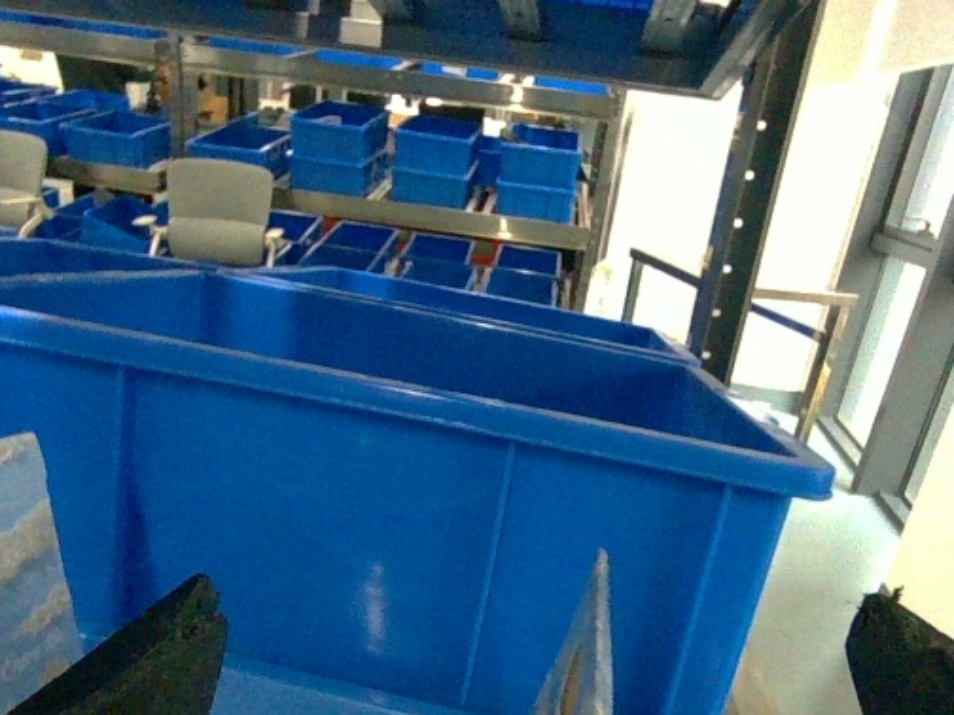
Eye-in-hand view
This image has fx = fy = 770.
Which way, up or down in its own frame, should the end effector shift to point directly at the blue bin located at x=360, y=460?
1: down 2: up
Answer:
1
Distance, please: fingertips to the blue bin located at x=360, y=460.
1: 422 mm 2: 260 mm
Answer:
2
